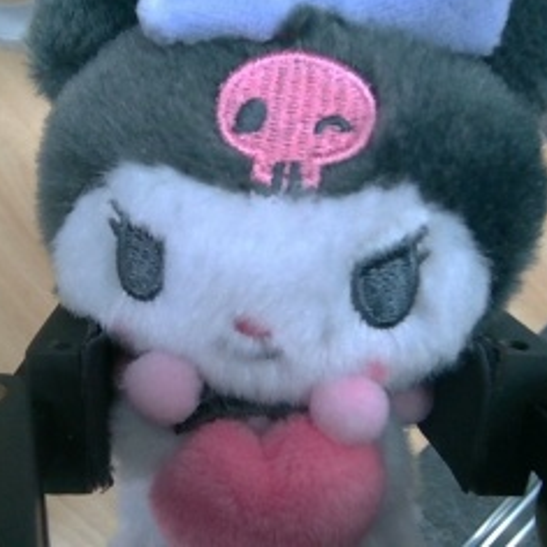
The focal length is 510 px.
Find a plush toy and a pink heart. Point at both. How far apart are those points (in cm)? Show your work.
Plush toy: at (297, 181), depth ~ 6.5 cm
Pink heart: at (279, 487), depth ~ 6.6 cm
Gap in the image plane ~ 4.0 cm
Depth gap = 6.6 - 6.5 = 0.1 cm
Straight-line distance = sqrt(gap in the image plane**2 + depth gap**2) = sqrt(4.0**2 + 0.1**2) = 4.0 cm
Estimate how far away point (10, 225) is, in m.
0.288
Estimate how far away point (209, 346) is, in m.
0.073
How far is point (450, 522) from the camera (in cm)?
91.5
